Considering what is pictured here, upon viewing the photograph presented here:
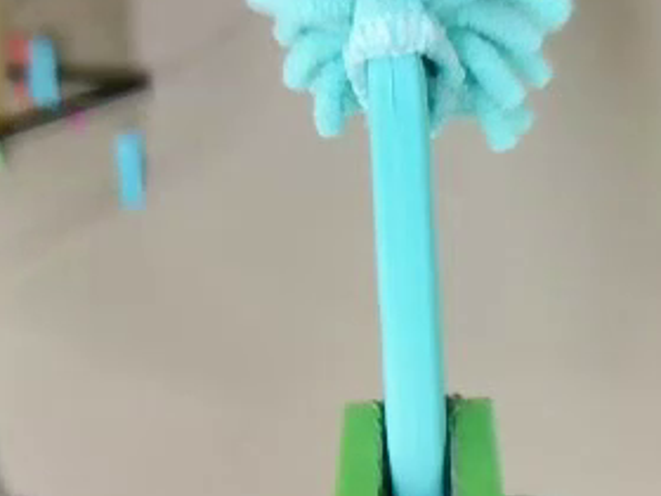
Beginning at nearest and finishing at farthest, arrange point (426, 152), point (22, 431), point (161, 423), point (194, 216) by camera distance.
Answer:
point (426, 152) < point (194, 216) < point (161, 423) < point (22, 431)

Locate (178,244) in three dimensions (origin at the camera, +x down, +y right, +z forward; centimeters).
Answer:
(-0.2, -10.9, 60.9)

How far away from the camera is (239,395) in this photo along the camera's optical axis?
0.635 metres

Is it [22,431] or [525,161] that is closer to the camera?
[525,161]

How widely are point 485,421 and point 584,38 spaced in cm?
37.9

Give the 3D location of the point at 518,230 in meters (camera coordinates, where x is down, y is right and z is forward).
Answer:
(-0.010, 0.115, 0.519)

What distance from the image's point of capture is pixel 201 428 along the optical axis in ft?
2.164

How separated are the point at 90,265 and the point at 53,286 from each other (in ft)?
0.159

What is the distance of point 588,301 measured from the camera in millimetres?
518

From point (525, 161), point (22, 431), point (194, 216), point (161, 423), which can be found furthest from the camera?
point (22, 431)

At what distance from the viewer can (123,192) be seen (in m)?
0.608

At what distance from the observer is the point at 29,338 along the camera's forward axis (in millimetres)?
697

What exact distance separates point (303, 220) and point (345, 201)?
1.35 inches

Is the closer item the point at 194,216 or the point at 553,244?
the point at 553,244

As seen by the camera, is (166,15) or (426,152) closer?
(426,152)

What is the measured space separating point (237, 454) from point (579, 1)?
41.9cm

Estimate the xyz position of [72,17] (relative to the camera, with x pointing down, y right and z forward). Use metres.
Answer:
(-0.162, -0.186, 0.579)

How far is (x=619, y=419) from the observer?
0.538 m

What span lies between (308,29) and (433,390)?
63mm

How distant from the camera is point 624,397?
0.532m

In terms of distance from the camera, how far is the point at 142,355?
25.82 inches

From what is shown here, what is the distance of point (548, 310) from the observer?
53.0cm
